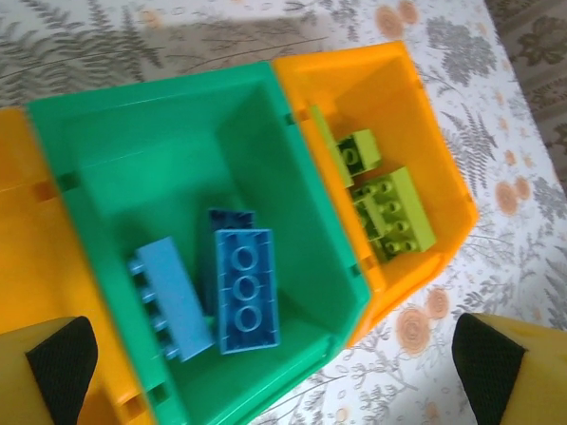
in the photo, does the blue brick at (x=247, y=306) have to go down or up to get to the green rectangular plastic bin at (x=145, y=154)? up
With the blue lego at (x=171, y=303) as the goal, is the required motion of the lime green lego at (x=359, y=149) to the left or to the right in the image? left
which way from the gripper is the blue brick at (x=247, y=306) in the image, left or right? left
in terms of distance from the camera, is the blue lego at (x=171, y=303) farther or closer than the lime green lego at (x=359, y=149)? closer
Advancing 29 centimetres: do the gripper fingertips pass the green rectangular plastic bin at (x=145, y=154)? Yes
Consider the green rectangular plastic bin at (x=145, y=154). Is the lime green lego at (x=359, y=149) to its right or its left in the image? right
